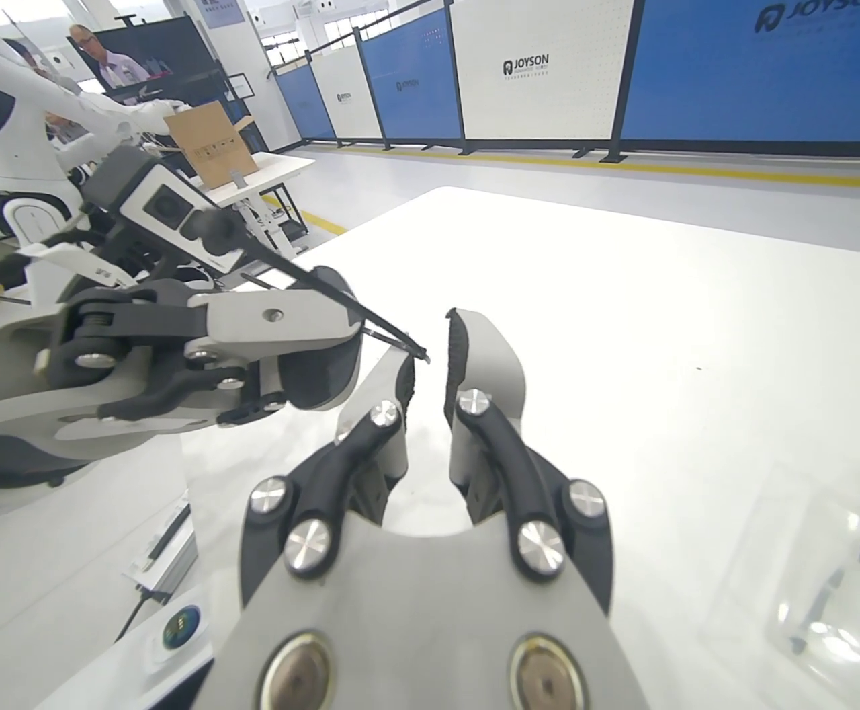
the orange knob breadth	orange knob not visible
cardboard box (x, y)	column 210, row 146
